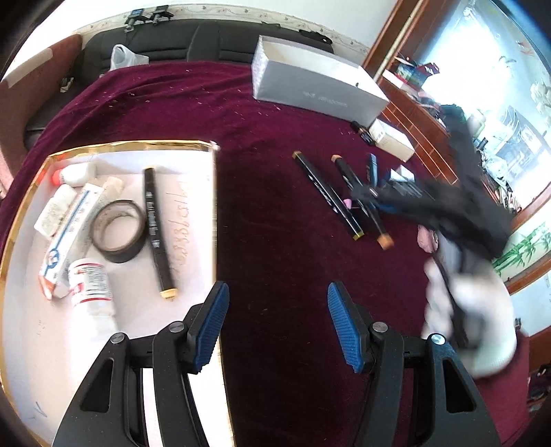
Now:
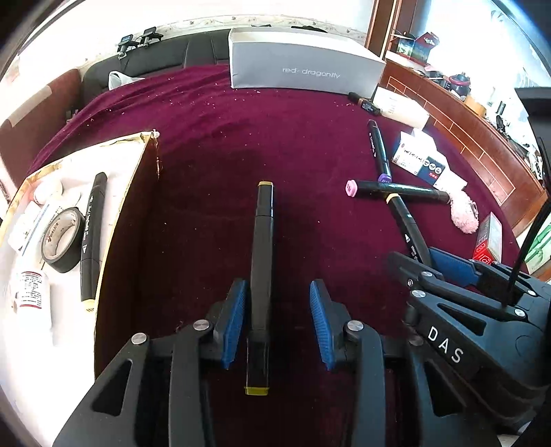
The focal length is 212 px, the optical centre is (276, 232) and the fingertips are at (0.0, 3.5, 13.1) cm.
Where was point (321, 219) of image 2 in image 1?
[337, 234]
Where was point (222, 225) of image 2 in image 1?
[269, 231]
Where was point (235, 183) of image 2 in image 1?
[271, 197]
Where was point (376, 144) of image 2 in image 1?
[371, 178]
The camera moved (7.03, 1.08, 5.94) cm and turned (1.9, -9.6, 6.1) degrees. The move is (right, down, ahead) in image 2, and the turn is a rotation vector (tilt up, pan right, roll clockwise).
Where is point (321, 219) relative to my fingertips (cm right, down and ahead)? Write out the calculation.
Same point in image 1: (337, 234)
Lens distortion: small
With the camera's turn undone = (337, 234) rotated by (-1.9, 9.6, -6.1) degrees = (378, 232)
Shift in x = 378 - 321 = 57 px
Pixels from centre = 378 - 276 = 102 px
Depth = (focal length × move right - pixels from centre × move ahead) / shift = (212 × 7.03 - 102 × 5.94) / 57 = (1490.36 - 605.88) / 57 = 884.48 / 57 = 15.5 cm
Right of the camera = (x - centre x) × depth / focal length = (321 - 276) × 15.5 / 212 = 3.3 cm
Down from the camera = (y - centre y) × depth / focal length = (219 - 232) × 15.5 / 212 = -1.0 cm
From the fingertips = (right, down, depth) - fingertips = (3.3, -1.0, 15.5) - (0.0, 3.5, 13.1) = (3.3, -4.5, 2.4) cm
Would closing now pinch that exact spot? no
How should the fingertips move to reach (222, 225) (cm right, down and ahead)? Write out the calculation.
Same point in image 1: (269, 231)
Lens distortion: small
With the camera's turn undone = (269, 231) rotated by (-1.9, 9.6, -6.1) degrees = (305, 237)
Shift in x = 305 - 222 = 83 px
Pixels from centre = 305 - 276 = 29 px
Depth = (focal length × move right - pixels from centre × move ahead) / shift = (212 × 7.03 - 29 × 5.94) / 83 = (1490.36 - 172.26) / 83 = 1318.1 / 83 = 15.9 cm
Right of the camera ≈ -4.2 cm
Down from the camera ≈ -0.5 cm
From the fingertips = (right, down, depth) - fingertips = (-4.2, -0.5, 15.9) - (0.0, 3.5, 13.1) = (-4.2, -4.0, 2.8) cm
Would closing now pinch that exact spot? no
